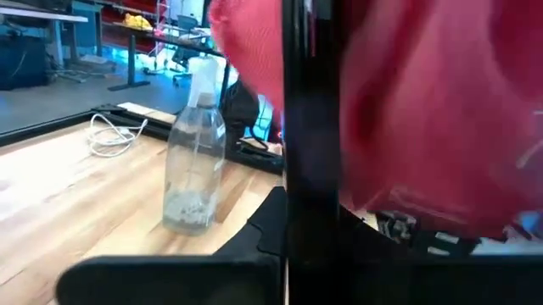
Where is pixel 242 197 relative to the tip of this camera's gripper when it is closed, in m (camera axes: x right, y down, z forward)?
(-0.072, 0.064, 0.435)

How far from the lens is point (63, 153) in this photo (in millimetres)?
549

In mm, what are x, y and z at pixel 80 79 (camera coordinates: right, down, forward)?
(-2601, -1030, 3653)

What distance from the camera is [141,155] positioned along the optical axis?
61.3cm

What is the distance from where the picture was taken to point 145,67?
13.828 feet

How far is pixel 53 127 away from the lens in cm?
62.2

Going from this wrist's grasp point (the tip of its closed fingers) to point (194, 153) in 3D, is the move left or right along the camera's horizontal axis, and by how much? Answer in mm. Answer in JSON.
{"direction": "left", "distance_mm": 120}

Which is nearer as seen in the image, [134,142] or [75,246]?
[75,246]

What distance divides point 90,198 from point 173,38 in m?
3.81

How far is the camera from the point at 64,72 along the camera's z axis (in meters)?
3.62

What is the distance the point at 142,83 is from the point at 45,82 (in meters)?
1.14

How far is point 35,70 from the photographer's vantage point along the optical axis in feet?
10.62

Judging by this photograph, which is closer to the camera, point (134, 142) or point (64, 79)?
point (134, 142)

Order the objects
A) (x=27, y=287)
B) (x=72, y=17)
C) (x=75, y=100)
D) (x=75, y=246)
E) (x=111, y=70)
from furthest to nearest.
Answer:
(x=111, y=70)
(x=72, y=17)
(x=75, y=100)
(x=75, y=246)
(x=27, y=287)

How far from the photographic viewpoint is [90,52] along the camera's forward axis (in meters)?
4.00

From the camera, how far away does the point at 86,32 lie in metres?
3.90

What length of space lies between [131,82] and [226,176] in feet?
13.13

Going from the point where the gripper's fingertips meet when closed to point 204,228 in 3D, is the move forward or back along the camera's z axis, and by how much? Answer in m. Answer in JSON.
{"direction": "forward", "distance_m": 0.319}

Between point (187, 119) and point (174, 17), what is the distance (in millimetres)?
4339

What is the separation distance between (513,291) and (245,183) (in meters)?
0.57

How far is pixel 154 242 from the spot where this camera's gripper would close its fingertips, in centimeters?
35.2

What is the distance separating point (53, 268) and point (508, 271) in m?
0.43

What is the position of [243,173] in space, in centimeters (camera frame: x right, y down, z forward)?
(-7.1, 4.1, 63.7)

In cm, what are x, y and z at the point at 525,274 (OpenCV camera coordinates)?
(3.3, 1.5, 3.5)

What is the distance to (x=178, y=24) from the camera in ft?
13.06

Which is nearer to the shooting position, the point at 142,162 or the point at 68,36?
the point at 142,162

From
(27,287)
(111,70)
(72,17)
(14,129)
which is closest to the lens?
(27,287)
